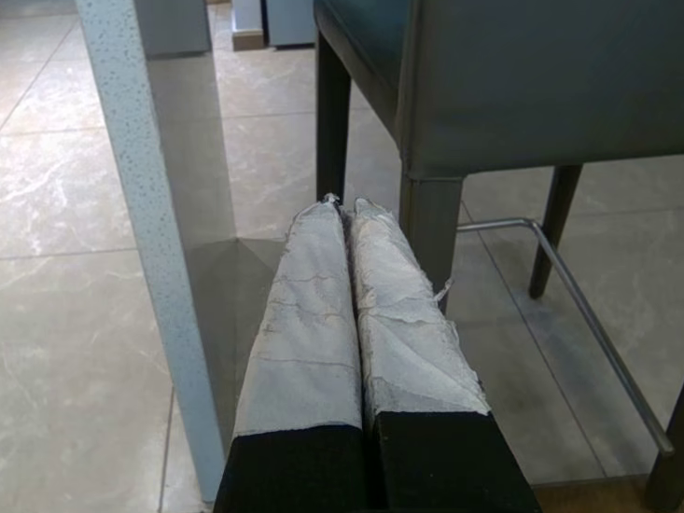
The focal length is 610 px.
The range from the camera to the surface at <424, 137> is 0.441 meters.
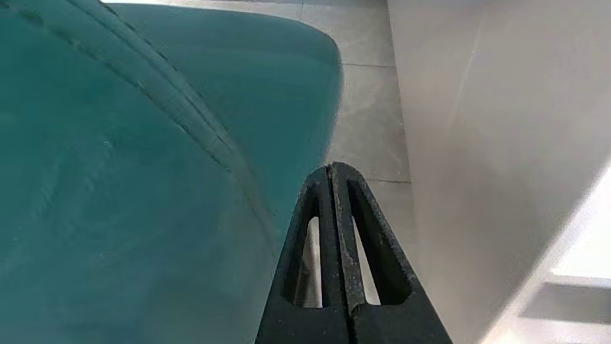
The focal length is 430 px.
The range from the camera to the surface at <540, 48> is 0.430 meters.
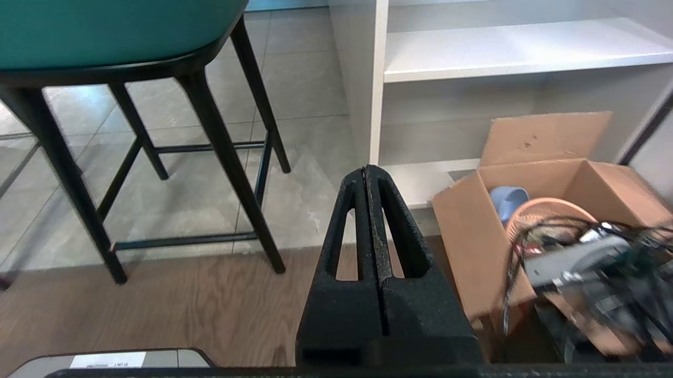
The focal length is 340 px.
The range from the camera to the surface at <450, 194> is 0.788 meters.
